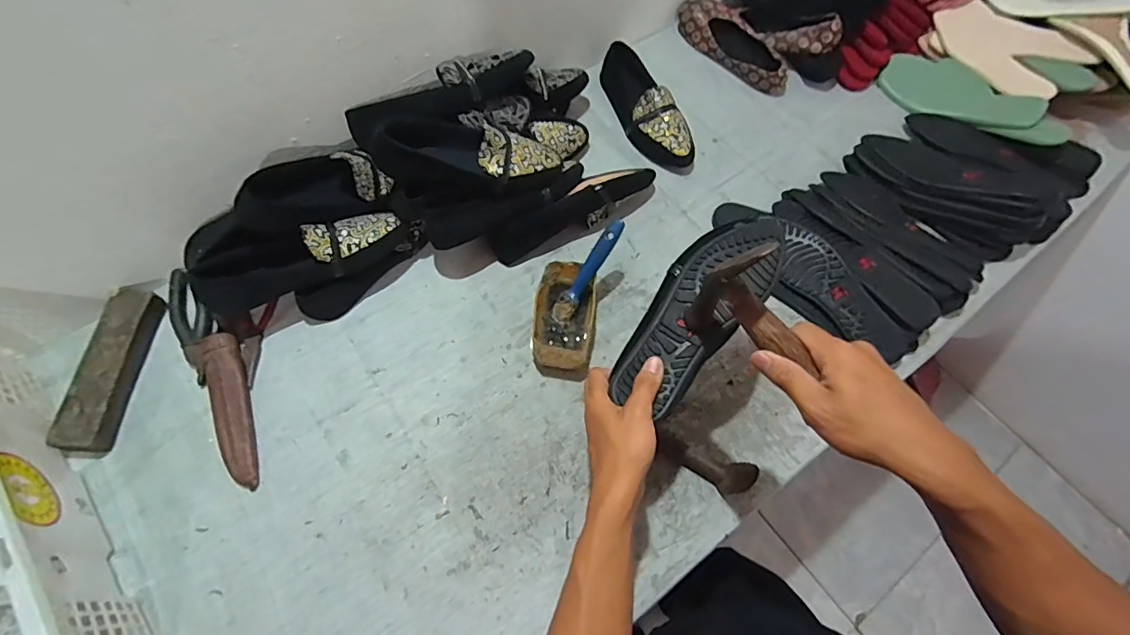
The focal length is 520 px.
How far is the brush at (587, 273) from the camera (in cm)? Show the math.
Edge pixels: (620, 220), (557, 325)
True span across the view ≈ 15.6 cm
Span in pixels = sqrt((620 - 557)^2 + (325 - 220)^2) = 122 px
Distance from the camera = focal length * true span / span in pixels = 520 * 15.6 / 122 = 66.5 cm
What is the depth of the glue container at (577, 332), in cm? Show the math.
Edge pixels: (569, 261), (560, 378)
True span across the view ≈ 15.1 cm
Span in pixels = sqrt((569 - 560)^2 + (378 - 261)^2) = 117 px
Distance from the camera = focal length * true span / span in pixels = 520 * 15.1 / 117 = 67.1 cm
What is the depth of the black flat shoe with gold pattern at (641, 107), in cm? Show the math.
Edge pixels: (612, 42), (685, 173)
True span across the view ≈ 24.2 cm
Span in pixels = sqrt((685 - 612)^2 + (173 - 42)^2) = 150 px
Distance from the camera = focal length * true span / span in pixels = 520 * 24.2 / 150 = 83.9 cm
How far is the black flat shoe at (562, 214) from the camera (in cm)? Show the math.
Edge pixels: (495, 256), (655, 172)
True span across the view ≈ 25.8 cm
Span in pixels = sqrt((655 - 495)^2 + (256 - 172)^2) = 181 px
Distance from the camera = focal length * true span / span in pixels = 520 * 25.8 / 181 = 74.1 cm
